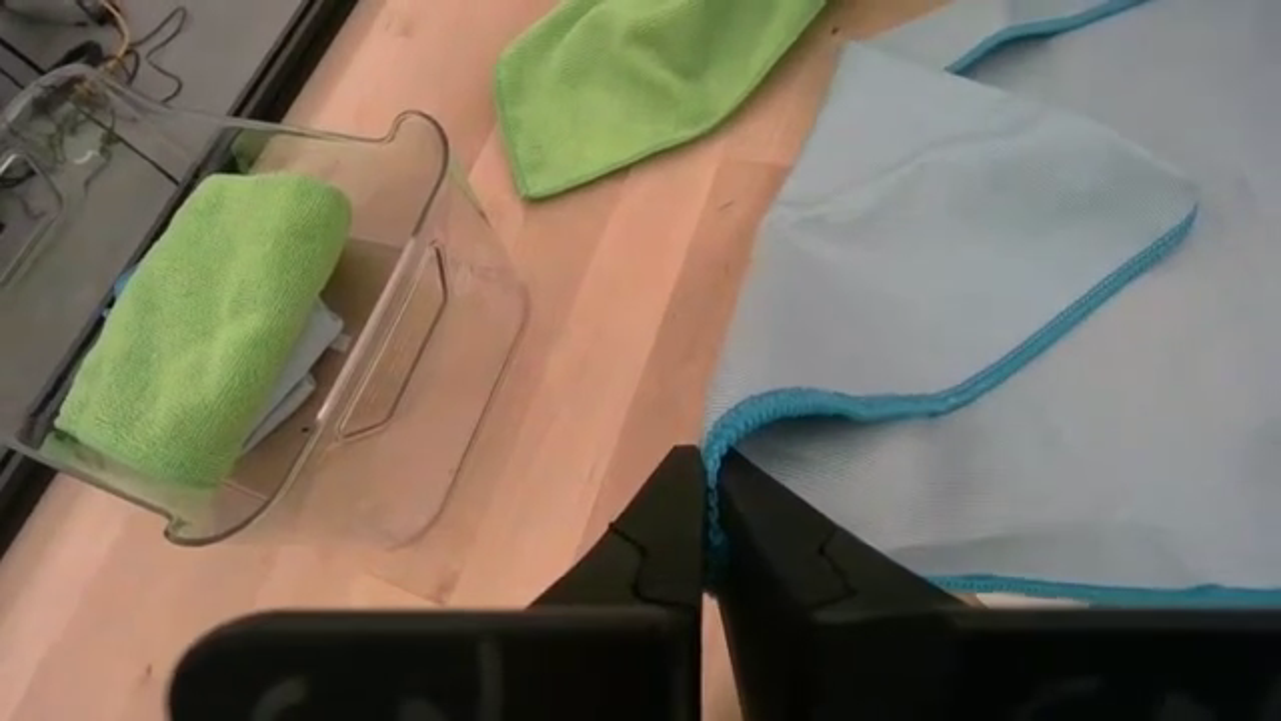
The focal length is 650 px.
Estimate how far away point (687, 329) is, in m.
0.303
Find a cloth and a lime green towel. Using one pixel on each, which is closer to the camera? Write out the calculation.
Cloth: pixel (1037, 513), depth: about 23.1 cm
Lime green towel: pixel (203, 329), depth: about 30.0 cm
Comparison: 23.1 < 30.0
Answer: cloth
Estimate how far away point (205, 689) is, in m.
0.036
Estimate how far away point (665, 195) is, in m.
0.335
